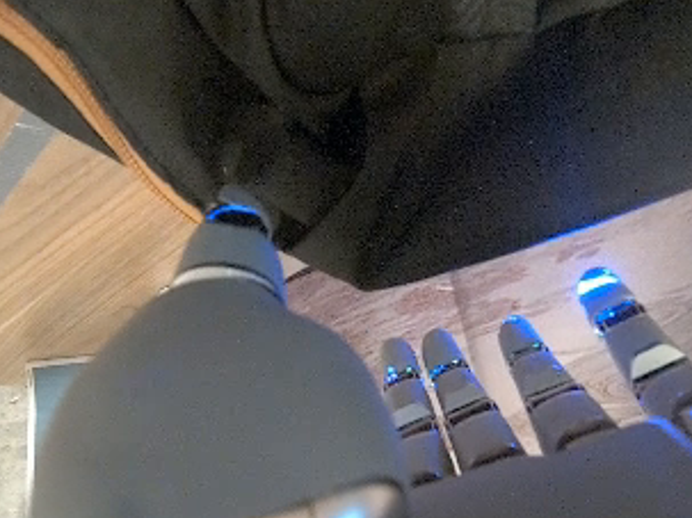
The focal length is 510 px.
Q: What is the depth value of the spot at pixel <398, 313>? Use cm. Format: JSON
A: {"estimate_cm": 34.0}
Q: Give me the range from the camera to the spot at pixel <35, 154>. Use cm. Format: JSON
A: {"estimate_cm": 29.7}
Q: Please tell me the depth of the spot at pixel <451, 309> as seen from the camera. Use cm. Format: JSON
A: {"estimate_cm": 33.4}
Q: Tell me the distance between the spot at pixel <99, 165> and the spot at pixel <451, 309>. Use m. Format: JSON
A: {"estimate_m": 0.232}
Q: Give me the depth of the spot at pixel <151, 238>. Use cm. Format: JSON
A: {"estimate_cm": 41.2}
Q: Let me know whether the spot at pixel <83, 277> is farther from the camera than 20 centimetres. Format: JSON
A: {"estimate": true}
